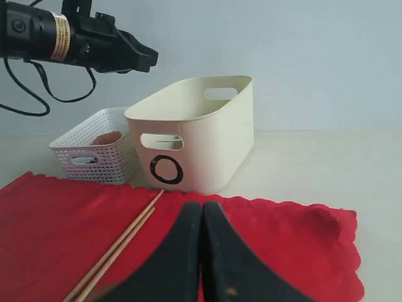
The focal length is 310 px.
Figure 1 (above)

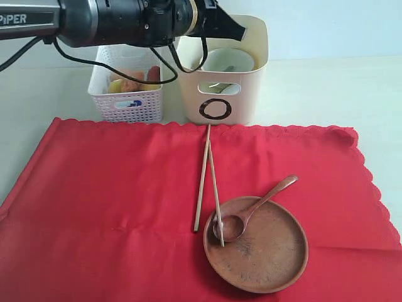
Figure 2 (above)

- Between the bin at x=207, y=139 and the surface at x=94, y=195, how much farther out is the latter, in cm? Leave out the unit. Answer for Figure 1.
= 7.9
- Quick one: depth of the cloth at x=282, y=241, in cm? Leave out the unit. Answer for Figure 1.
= 35.6
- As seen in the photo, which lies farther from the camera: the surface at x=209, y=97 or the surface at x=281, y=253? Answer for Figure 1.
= surface at x=209, y=97
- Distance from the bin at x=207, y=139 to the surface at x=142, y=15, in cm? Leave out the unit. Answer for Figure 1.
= 34.4
